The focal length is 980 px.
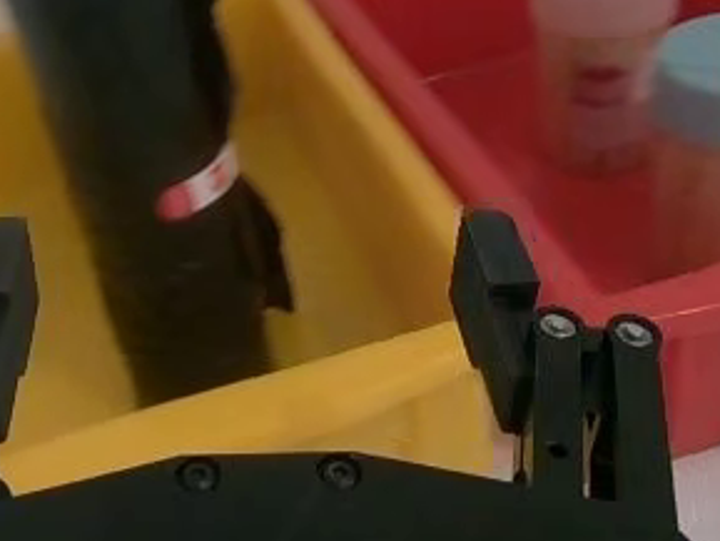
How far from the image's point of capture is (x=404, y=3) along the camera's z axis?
17.46 inches

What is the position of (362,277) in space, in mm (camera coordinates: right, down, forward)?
(0, 2, 379)

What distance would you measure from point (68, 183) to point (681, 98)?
0.593 feet

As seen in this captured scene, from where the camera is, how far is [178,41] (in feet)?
0.770

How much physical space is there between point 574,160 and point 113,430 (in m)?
0.239

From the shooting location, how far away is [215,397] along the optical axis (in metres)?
0.238

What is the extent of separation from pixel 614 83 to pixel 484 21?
0.360 ft

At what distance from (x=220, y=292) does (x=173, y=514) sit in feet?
0.597

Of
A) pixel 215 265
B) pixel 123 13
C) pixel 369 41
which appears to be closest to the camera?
pixel 123 13

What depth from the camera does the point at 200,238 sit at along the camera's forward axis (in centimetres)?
27.4

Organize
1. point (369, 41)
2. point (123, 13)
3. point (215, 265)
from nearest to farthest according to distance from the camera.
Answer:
point (123, 13)
point (215, 265)
point (369, 41)

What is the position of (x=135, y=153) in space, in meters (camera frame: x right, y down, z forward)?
(-0.058, -0.030, 0.248)

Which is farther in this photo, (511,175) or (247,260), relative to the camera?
(511,175)

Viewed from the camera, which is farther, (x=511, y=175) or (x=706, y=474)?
(x=511, y=175)

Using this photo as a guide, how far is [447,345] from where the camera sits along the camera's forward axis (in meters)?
0.245

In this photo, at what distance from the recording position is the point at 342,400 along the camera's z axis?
0.235m

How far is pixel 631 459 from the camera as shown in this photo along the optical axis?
144 millimetres

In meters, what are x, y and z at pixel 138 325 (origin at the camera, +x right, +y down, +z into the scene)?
(-0.068, 0.017, 0.297)

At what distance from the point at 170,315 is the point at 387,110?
112mm

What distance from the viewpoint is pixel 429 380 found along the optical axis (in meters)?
0.242

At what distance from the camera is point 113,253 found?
10.95 inches

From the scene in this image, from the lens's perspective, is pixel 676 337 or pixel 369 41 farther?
pixel 369 41
